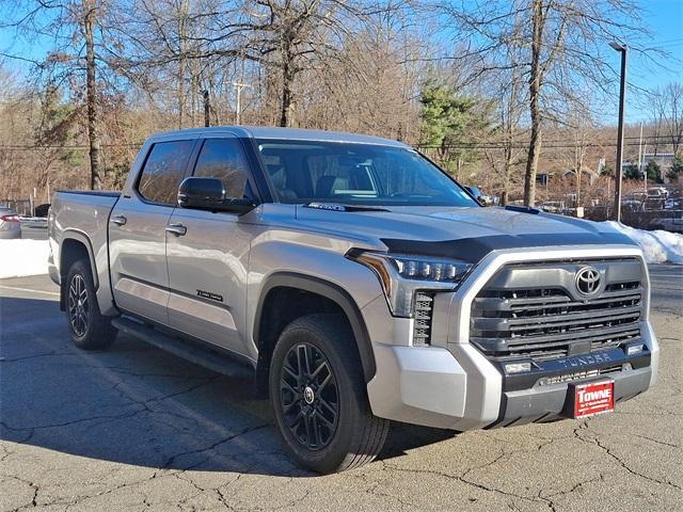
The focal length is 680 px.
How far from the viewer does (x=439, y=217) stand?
3.79m

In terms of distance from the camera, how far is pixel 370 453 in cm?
357

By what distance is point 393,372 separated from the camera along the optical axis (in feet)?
10.5

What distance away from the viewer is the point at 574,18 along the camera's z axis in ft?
54.3

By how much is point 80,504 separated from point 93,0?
17.0 metres

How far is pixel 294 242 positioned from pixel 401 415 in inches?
45.9

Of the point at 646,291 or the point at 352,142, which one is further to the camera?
the point at 352,142

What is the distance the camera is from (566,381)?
3.32 m

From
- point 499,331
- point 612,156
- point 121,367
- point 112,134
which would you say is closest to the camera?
point 499,331

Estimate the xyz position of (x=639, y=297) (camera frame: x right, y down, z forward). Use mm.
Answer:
(1640, 226, 3736)

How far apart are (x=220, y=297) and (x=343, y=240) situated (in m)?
1.28

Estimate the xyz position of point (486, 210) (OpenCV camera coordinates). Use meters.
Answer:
(0.93, -0.29, 4.38)

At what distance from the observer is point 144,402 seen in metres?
4.96

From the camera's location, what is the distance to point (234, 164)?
472 cm

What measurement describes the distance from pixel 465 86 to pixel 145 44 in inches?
334

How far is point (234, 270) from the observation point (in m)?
4.29

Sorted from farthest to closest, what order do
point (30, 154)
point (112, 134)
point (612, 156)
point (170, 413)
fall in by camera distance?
point (612, 156)
point (30, 154)
point (112, 134)
point (170, 413)

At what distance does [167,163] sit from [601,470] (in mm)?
3955

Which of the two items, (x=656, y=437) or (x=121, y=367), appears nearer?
(x=656, y=437)

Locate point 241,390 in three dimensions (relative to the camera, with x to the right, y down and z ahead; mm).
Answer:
(-778, 1053, 5301)

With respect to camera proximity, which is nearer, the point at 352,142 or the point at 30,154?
the point at 352,142

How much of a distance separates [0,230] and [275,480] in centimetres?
1493

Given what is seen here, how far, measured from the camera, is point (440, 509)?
3311 mm
